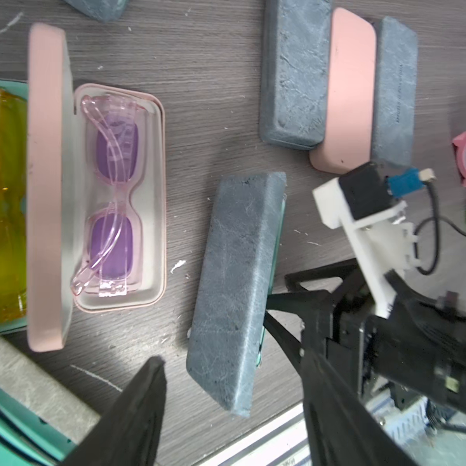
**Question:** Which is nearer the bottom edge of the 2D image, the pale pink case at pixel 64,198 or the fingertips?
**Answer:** The fingertips

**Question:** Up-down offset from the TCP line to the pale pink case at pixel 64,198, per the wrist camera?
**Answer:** Up by 3.7 cm

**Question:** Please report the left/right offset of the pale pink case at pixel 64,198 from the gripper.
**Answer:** Left by 8.9 cm

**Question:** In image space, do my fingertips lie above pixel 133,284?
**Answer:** No

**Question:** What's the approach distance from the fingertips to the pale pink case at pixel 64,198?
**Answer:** 6.9 cm

